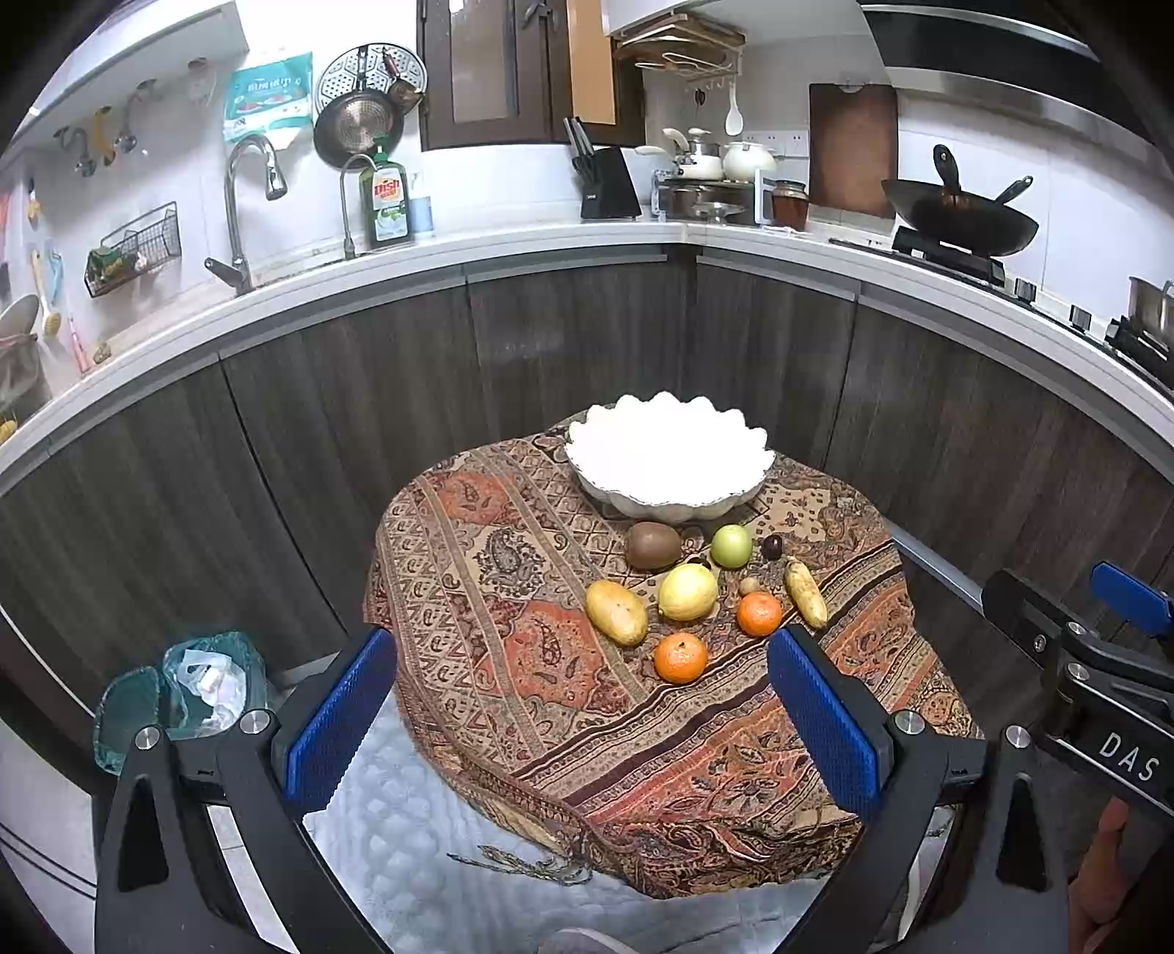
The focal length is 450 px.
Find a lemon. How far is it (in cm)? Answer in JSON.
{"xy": [687, 591], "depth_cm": 41.6}
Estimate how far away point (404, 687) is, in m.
0.352
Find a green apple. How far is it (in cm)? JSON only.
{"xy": [731, 546], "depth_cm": 47.9}
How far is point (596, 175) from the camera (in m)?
1.033
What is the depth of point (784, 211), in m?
0.931
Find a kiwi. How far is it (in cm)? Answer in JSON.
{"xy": [653, 546], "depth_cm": 48.0}
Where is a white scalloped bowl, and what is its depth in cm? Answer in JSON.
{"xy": [668, 456], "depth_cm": 67.7}
